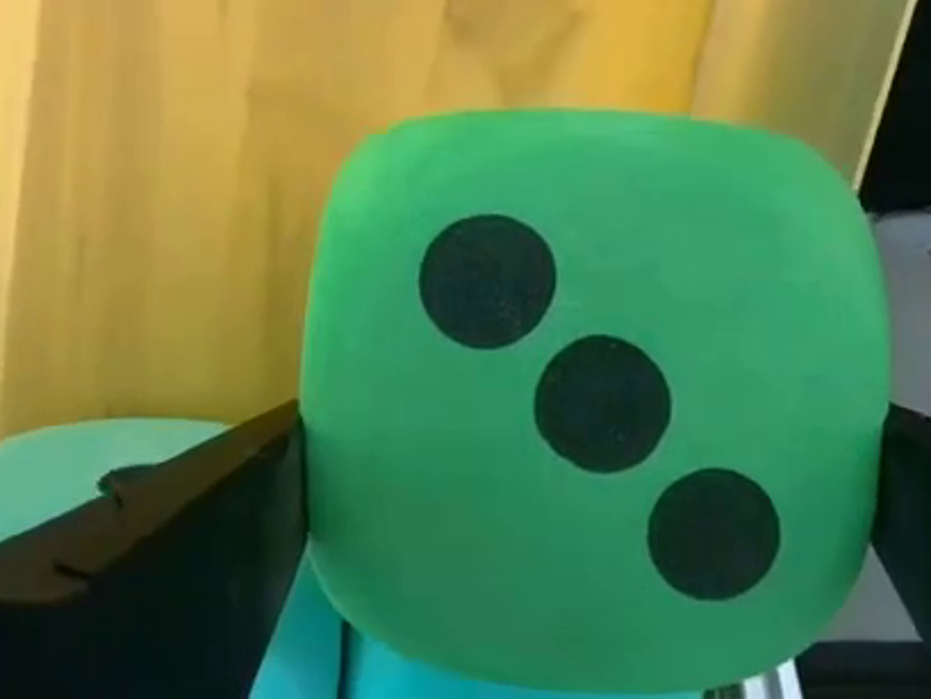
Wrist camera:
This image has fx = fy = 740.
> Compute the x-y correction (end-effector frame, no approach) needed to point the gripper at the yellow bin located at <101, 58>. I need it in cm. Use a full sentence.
Move the gripper 10.8 cm to the left and 4.9 cm up.
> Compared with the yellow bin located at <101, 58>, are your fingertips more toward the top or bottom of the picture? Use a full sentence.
The fingertips are nearer the bottom of the picture than the yellow bin located at <101, 58>.
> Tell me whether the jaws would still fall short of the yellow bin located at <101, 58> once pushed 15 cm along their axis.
Nope
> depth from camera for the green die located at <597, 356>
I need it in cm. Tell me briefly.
Estimated at 9.4 cm.
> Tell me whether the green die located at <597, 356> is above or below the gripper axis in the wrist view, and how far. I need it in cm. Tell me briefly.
Should be 1.6 cm up.
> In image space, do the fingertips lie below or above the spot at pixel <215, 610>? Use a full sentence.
In the image, the fingertips are above the spot at pixel <215, 610>.
